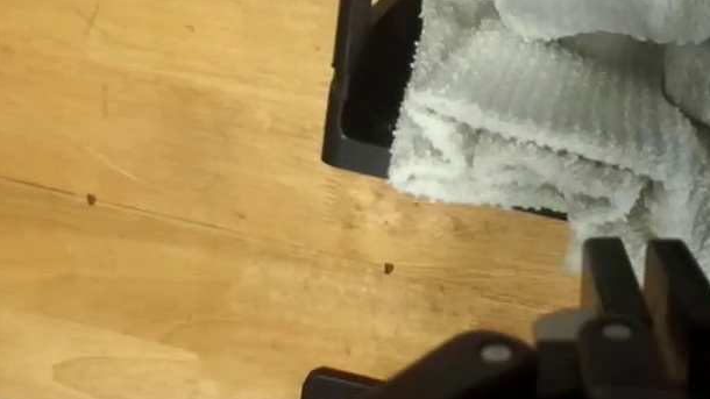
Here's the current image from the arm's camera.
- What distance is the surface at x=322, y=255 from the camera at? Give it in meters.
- 0.435 meters.
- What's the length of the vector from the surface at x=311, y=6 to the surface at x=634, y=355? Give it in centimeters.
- 29.0 centimeters.
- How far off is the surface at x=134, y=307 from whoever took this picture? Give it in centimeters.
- 47.9 centimeters.
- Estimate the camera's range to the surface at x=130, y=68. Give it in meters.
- 0.417 meters.
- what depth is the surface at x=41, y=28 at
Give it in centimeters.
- 42.0 centimeters.
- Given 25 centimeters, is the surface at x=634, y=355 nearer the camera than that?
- Yes.
